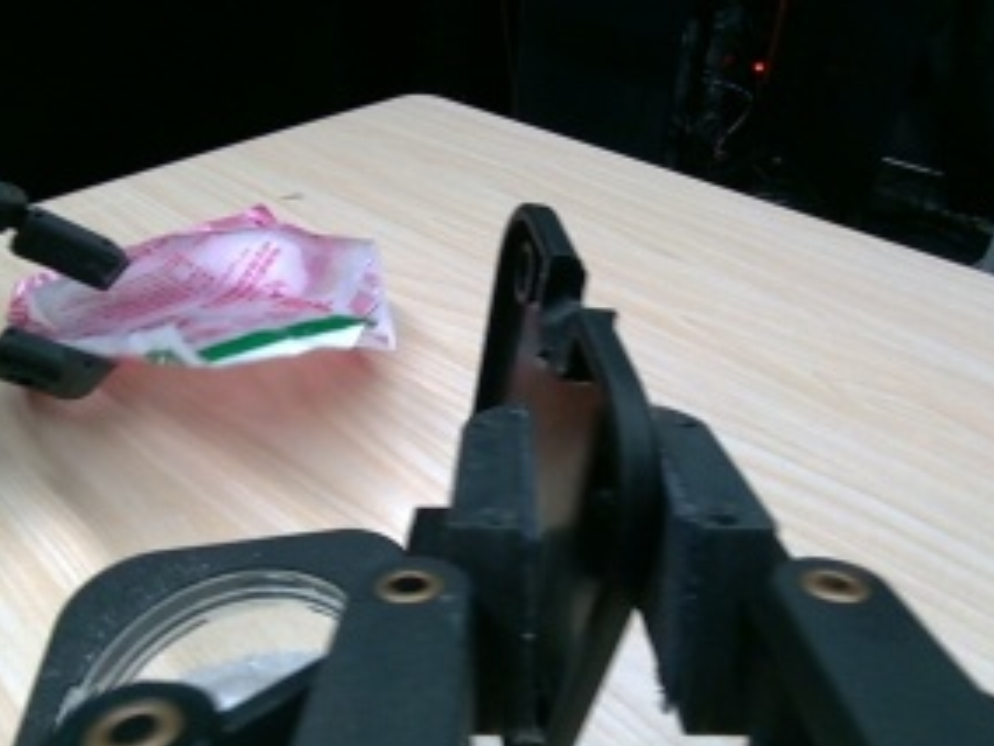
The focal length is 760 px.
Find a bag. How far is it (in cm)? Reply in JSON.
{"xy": [208, 288], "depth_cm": 31.9}
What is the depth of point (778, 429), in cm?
33.1
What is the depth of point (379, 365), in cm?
36.1
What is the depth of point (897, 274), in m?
0.443
